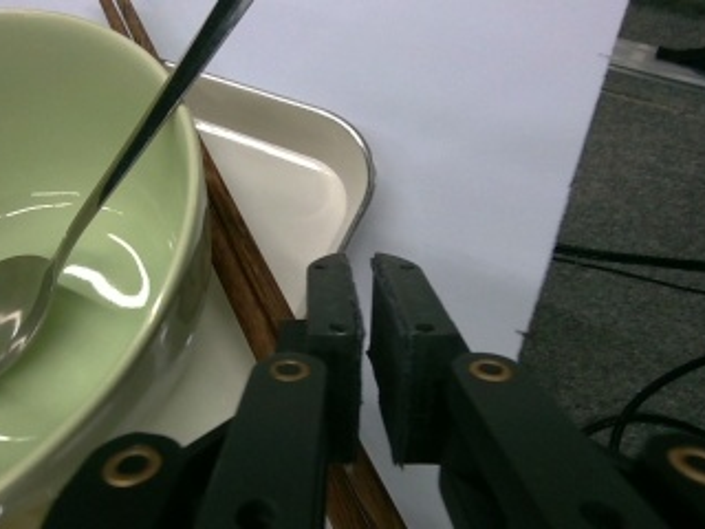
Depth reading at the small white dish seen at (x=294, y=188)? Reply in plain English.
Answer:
Maybe 16.5 centimeters.
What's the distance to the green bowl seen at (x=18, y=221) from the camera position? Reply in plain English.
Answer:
The depth is 14.1 centimeters.
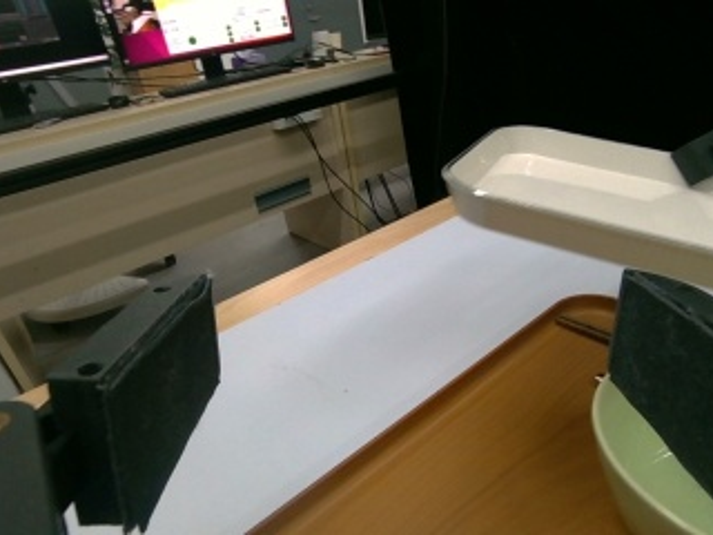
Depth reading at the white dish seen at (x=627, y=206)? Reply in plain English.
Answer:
Maybe 27.1 centimeters.
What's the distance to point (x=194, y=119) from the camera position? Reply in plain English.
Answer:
The depth is 112.5 centimeters.
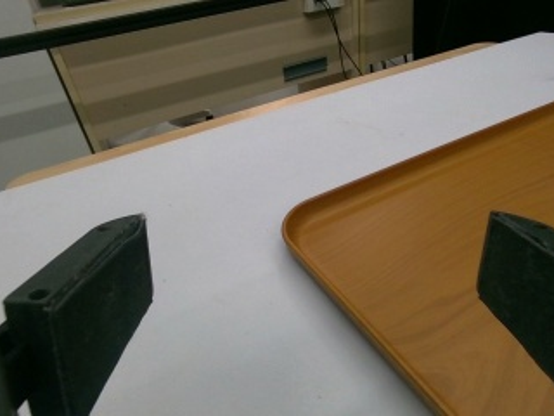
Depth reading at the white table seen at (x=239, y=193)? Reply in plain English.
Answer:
Maybe 29.9 centimeters.
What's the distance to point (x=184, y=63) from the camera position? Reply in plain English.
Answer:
The depth is 131.3 centimeters.
